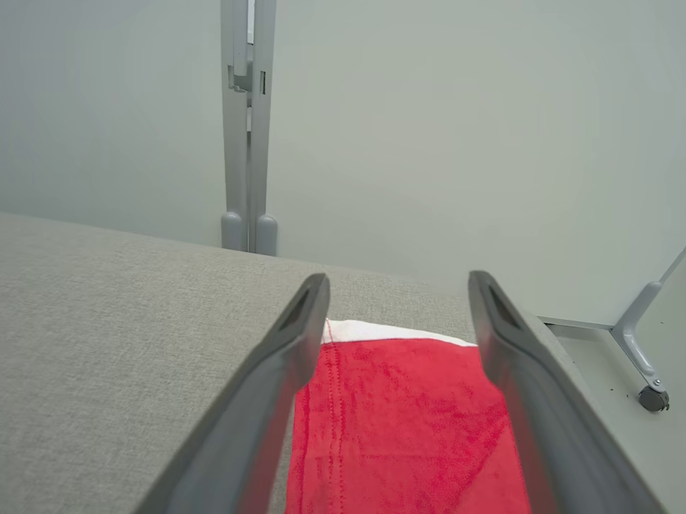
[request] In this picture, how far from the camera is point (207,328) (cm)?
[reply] 29.4 cm
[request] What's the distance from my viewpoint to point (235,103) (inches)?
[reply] 23.9 in
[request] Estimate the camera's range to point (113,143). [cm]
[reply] 65.5 cm
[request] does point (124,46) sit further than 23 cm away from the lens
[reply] yes
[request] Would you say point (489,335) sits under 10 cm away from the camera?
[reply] yes
